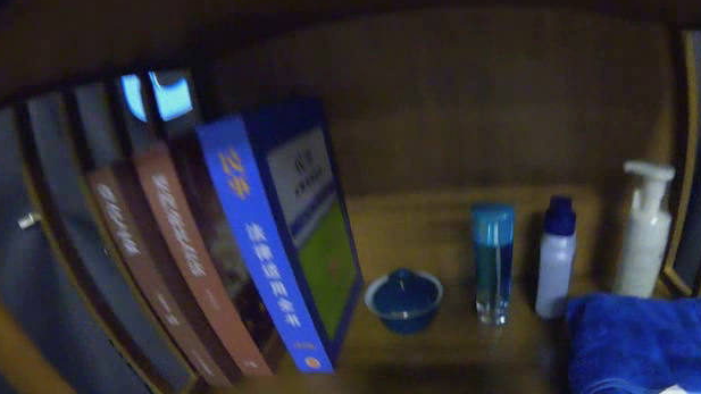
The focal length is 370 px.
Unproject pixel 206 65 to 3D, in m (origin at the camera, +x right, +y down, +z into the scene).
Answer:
(-0.172, -0.188, 0.393)

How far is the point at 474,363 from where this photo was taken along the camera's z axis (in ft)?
0.933

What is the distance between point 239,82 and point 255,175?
0.700 ft

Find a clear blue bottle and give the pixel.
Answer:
(492, 262)

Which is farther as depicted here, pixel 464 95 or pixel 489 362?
pixel 464 95

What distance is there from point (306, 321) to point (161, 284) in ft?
0.418

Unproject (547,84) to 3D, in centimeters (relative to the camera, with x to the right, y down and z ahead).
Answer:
(18.7, -14.5, 32.8)

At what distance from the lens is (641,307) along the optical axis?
212 millimetres

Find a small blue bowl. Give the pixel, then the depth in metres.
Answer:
[403, 300], 0.338 metres

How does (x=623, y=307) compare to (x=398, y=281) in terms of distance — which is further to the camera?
(x=398, y=281)

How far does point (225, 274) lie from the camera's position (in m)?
0.288

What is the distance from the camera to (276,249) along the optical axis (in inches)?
10.43

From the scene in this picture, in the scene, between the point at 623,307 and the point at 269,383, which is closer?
the point at 623,307

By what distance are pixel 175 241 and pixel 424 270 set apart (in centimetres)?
28.3

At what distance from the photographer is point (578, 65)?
31.1 cm

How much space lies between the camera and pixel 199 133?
23.8 centimetres

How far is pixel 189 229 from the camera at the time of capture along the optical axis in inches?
10.46

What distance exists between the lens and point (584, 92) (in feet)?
1.049

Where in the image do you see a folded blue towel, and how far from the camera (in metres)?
(668, 378), 0.144 metres

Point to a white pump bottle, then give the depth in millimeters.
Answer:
[644,231], 260 millimeters

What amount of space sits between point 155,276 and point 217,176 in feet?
0.354
